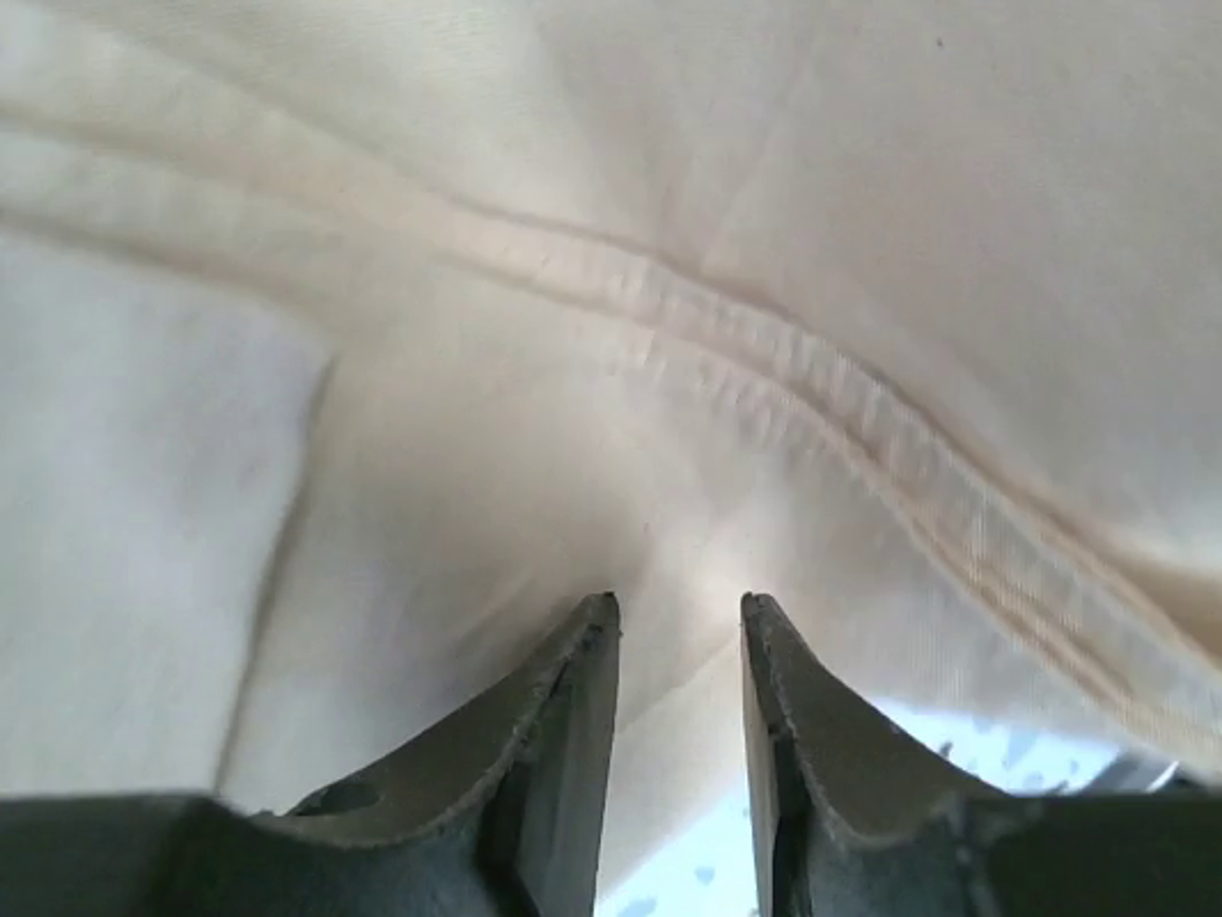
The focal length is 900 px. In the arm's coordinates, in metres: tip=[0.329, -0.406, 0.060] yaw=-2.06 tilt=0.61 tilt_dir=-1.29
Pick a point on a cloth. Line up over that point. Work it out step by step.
Cloth: pixel (615, 253)
Where the gripper would land: (641, 556)
Offset right in the picture ≈ 0.000 m
Offset up in the picture ≈ 0.053 m
Picture right, in the arm's axes = (cos(yaw), sin(yaw)) = (cos(-2.06), sin(-2.06)) = (-0.470, -0.883)
Picture up, in the arm's axes = (-sin(yaw), cos(yaw)) = (0.883, -0.470)
Move = offset right · picture right + offset up · picture up = 0.000 · (-0.470, -0.883) + 0.053 · (0.883, -0.470) = (0.047, -0.025) m
Target = tip + move = (0.329, -0.406) + (0.047, -0.025) = (0.376, -0.431) m
Length of the move = √(0.047² + (-0.025)²) = 0.053 m
Lined up before the move (within 0.02 m)? 0.053 ≥ 0.02, so no
